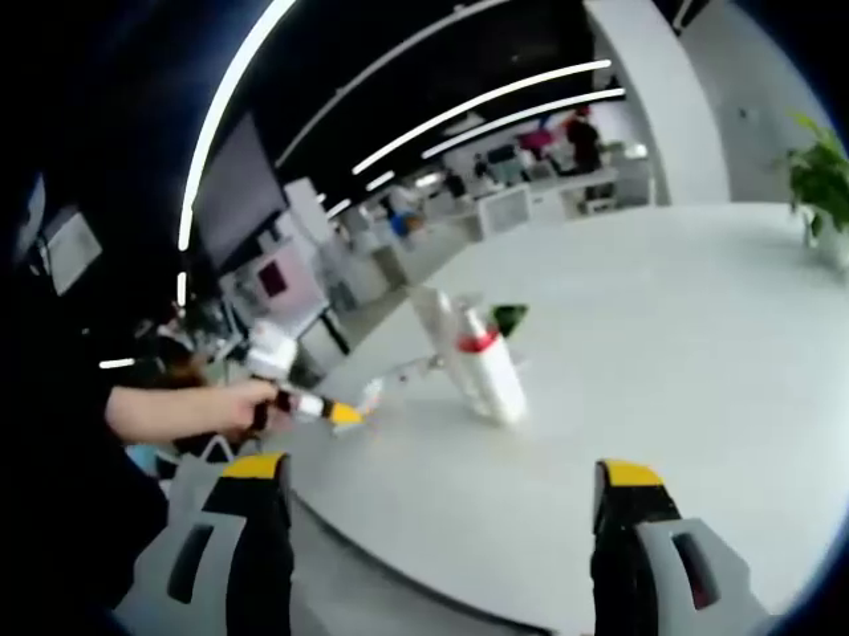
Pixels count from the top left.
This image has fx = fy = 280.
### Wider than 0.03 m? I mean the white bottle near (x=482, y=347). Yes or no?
yes

